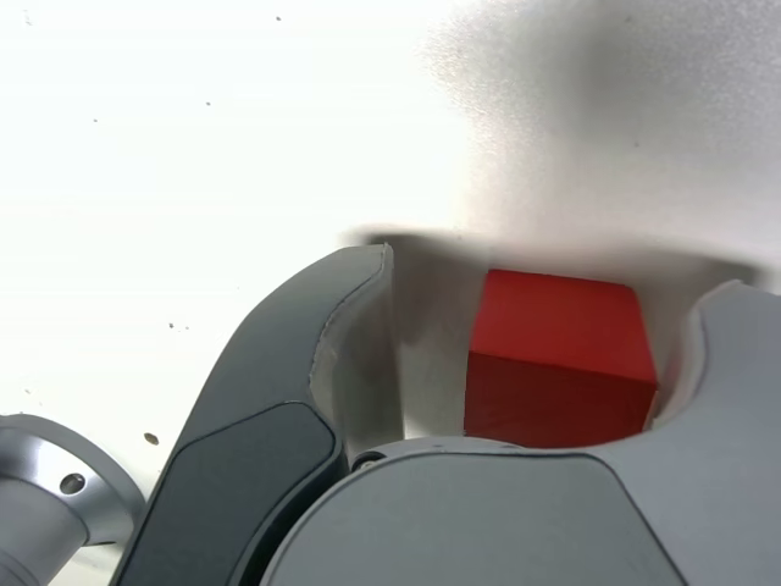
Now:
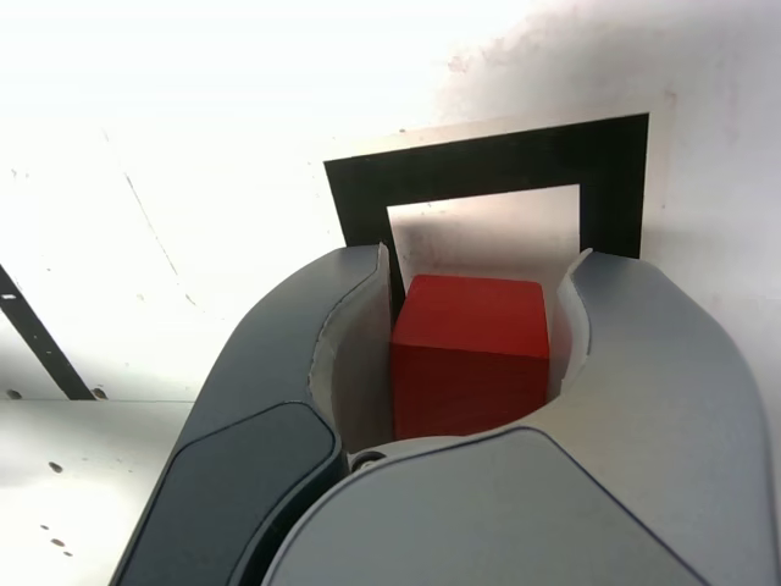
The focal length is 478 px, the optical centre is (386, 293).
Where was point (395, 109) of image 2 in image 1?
out of view
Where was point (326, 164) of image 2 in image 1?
out of view
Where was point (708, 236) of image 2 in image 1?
out of view
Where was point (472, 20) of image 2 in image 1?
out of view
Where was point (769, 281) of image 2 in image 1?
out of view
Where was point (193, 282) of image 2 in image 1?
out of view
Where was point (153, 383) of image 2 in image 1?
out of view
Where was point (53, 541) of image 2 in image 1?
out of view
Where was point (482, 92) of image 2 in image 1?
out of view
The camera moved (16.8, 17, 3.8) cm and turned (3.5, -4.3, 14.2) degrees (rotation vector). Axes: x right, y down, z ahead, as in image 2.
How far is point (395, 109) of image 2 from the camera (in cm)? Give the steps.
Match in image 1: out of view, so can't triangulate
Depth by eye ~ 14.4 cm
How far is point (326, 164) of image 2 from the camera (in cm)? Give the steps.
Match in image 1: out of view, so can't triangulate
Depth by eye ~ 15.8 cm
